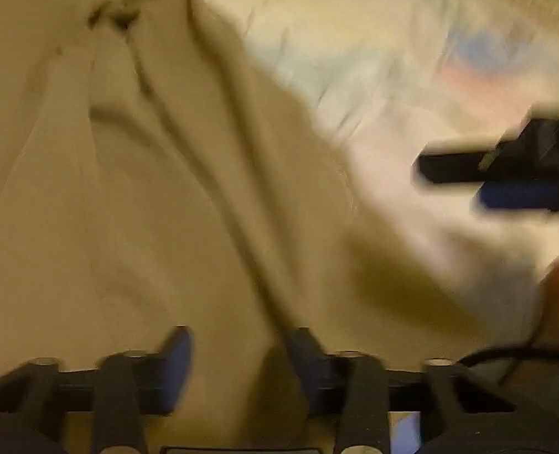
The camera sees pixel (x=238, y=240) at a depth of 16.9 cm.
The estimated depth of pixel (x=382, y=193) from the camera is 25.8 cm.
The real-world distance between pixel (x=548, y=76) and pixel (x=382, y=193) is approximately 66.8 cm.
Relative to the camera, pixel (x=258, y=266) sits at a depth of 16.2 cm.
